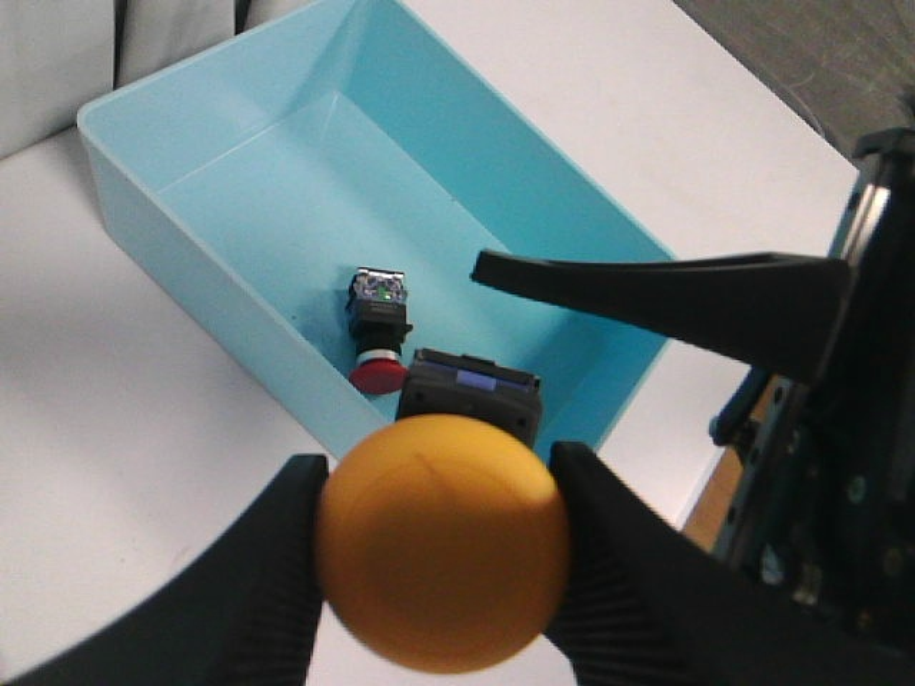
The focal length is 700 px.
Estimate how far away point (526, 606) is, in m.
0.097
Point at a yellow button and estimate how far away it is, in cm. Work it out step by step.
Position in the image: (439, 562)
Endpoints: (316, 544), (568, 544)
Span in pixels = 568 - 316 = 252 px
Real span: about 3.6 cm
Depth = focal length * real span / span in pixels = 700 * 3.6 / 252 = 10.0 cm
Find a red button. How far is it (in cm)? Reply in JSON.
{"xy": [379, 343], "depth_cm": 44.8}
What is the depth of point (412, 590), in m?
0.096
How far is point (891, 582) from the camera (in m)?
0.128
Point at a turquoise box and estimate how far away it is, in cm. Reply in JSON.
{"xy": [216, 199], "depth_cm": 47.9}
